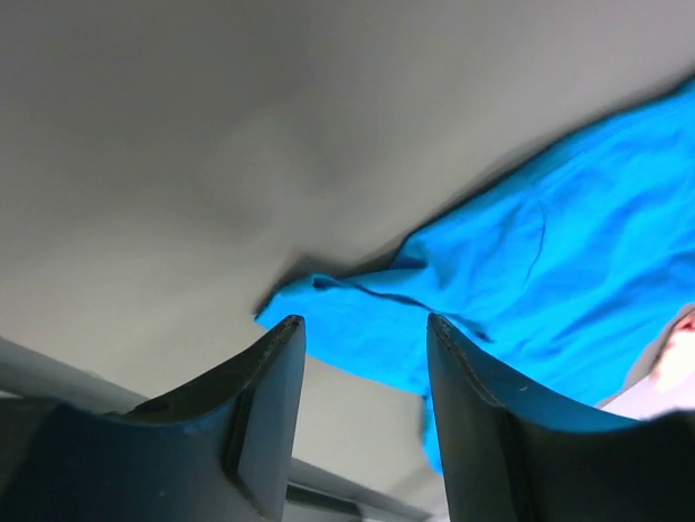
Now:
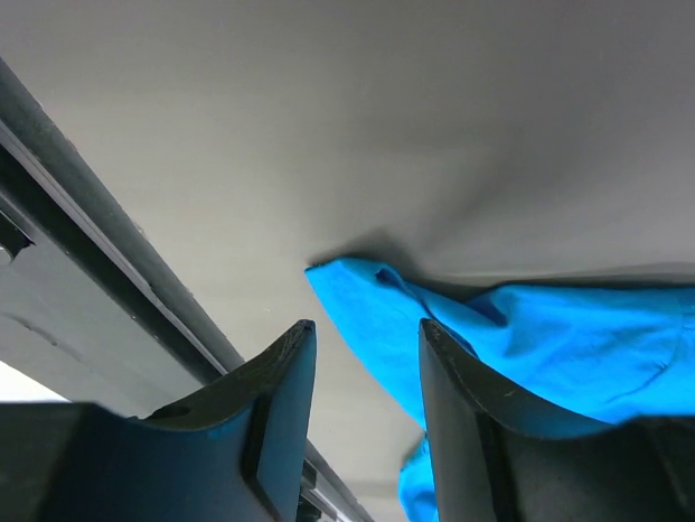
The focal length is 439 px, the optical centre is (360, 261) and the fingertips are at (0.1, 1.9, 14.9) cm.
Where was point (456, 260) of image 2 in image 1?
[367, 238]
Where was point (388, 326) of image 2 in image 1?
[344, 323]
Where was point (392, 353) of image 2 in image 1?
[358, 344]
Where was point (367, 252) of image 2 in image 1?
[296, 274]
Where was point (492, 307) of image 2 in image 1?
[410, 258]
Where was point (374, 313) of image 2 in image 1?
[327, 319]
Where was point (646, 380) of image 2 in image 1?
[538, 247]
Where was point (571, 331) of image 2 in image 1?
[472, 242]
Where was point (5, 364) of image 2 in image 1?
out of view
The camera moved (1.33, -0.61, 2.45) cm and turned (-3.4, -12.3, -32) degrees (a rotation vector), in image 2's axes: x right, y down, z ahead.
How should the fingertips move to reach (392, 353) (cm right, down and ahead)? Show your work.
Match in image 1: (358, 344)
Lens distortion: small
With the camera's turn undone = (358, 344) rotated by (3.4, 12.3, 32) degrees = (411, 331)
Shift in y = 331 - 353 = -22 px
Pixels from centre = 331 - 261 = 70 px
Depth = (focal length * move down - pixels from centre * move ahead) / shift = (439 * (-0.61) - 70 * 2.45) / (-22) = (-267.79 - 171.5) / (-22) = -439.29 / (-22) = 20.0 cm
Right of the camera = (x - centre x) * depth / focal length = (392 - 360) * 20.0 / 439 = 1.5 cm
Down from the camera = (y - centre y) * depth / focal length = (353 - 261) * 20.0 / 439 = 4.2 cm
Offset = (right, down, depth) - fingertips = (1.5, 4.2, 20.0) - (0.1, 1.9, 14.9) = (1.4, 2.3, 5.1) cm
Between the fingers? no
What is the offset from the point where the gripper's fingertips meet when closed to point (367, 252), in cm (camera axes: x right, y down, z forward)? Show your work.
Match in image 1: (296, 274)
Lens distortion: small
With the camera's turn undone = (296, 274) rotated by (3.4, 12.3, 32) degrees = (396, 239)
Shift in x = 396 - 367 = 29 px
Pixels from centre = 396 - 360 = 36 px
Depth = (focal length * move right - pixels from centre * move ahead) / shift = (439 * 1.33 - 36 * 2.45) / 29 = (583.87 - 88.2) / 29 = 495.67 / 29 = 17.1 cm
Right of the camera = (x - centre x) * depth / focal length = (367 - 360) * 17.1 / 439 = 0.3 cm
Down from the camera = (y - centre y) * depth / focal length = (252 - 261) * 17.1 / 439 = -0.4 cm
Offset = (right, down, depth) - fingertips = (0.3, -0.4, 17.1) - (0.1, 1.9, 14.9) = (0.2, -2.3, 2.2) cm
Between the fingers? no
